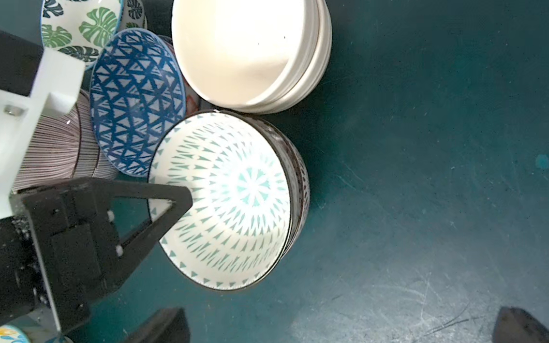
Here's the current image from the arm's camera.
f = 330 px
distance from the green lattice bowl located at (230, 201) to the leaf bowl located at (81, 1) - 30 centimeters
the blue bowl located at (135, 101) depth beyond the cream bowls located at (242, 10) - 7 centimeters
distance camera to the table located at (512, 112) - 22 centimeters
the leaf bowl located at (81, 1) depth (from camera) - 40 centimeters
